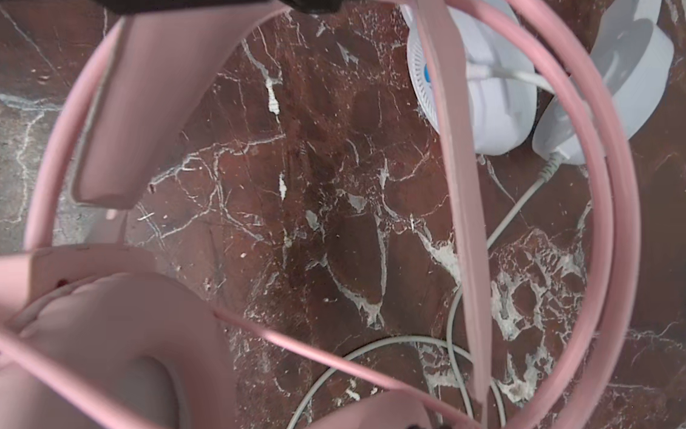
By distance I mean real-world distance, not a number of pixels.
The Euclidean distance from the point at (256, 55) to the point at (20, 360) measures 0.209 m.
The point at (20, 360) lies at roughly 0.111 m from the camera.
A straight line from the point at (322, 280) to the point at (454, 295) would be 0.097 m long.
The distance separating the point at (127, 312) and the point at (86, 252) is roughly 0.025 m.
